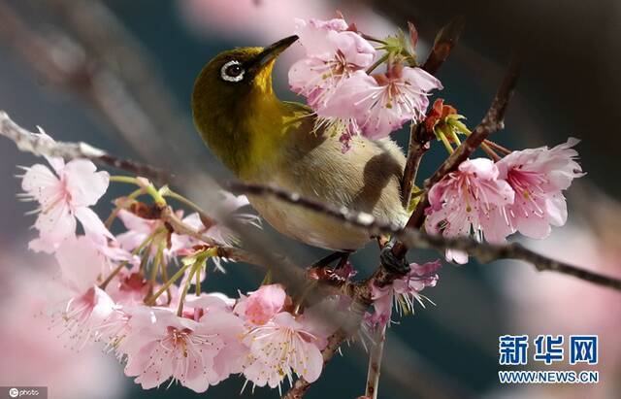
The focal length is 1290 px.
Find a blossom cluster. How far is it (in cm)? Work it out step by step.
Pixel: (161, 301)
Endpoints: (21, 196), (312, 380)
Size in the image = √((312 - 21)² + (380 - 196)²) = 344 px
Physical size ≈ 8.9 cm
Distance from the camera = focal length × physical size / size in the image = 1290 × 8.9 / 344 = 33.4 cm
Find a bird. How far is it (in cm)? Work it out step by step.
Pixel: (294, 150)
Endpoints: (201, 73), (403, 224)
Size in the image = √((403 - 201)² + (224 - 73)²) = 252 px
Physical size ≈ 7.2 cm
Distance from the camera = focal length × physical size / size in the image = 1290 × 7.2 / 252 = 36.9 cm
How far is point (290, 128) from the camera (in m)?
0.370
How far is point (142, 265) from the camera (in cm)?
34.7
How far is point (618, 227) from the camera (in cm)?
34.7
